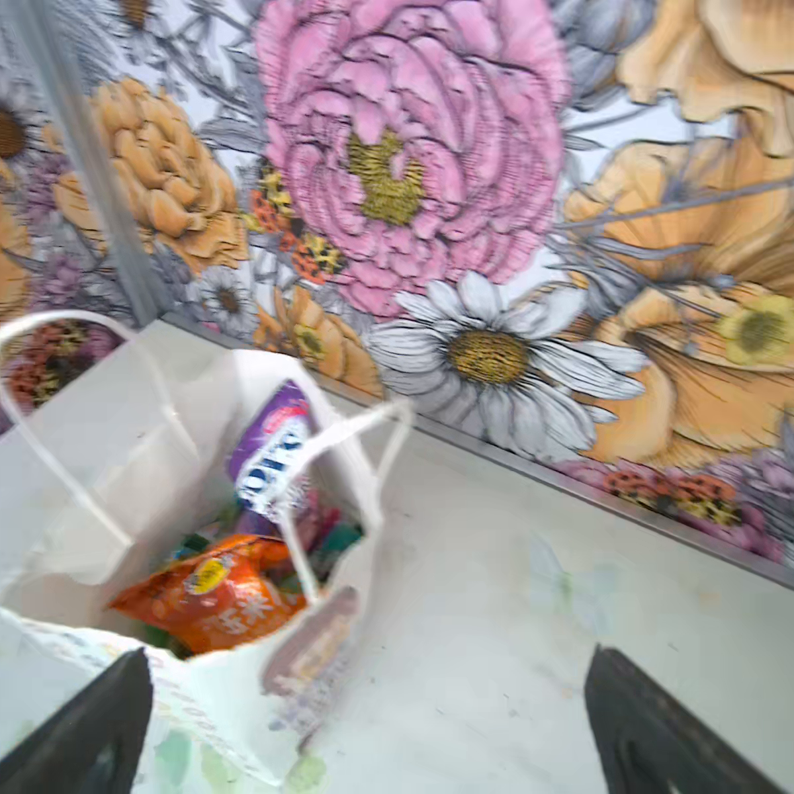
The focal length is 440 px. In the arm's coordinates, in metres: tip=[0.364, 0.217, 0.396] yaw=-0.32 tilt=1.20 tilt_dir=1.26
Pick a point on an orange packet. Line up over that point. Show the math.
Orange packet: at (220, 591)
Going straight down, the gripper lands: below the image
Error right in the image ≈ -0.094 m
Error up in the image ≈ 0.087 m
Image right, in the arm's axes = (cos(yaw), sin(yaw)) = (cos(-0.32), sin(-0.32)) = (0.949, -0.315)
Image up, in the arm's axes = (-sin(yaw), cos(yaw)) = (0.315, 0.949)
Move = error right × image right + error up × image up = -0.094 × (0.949, -0.315) + 0.087 × (0.315, 0.949) = (-0.062, 0.112) m
Target = tip + move = (0.364, 0.217) + (-0.062, 0.112) = (0.302, 0.329) m
Distance to move = √((-0.062)² + 0.112²) = 0.128 m
Lined up already (within 0.02 m)? 0.128 ≥ 0.02, so no
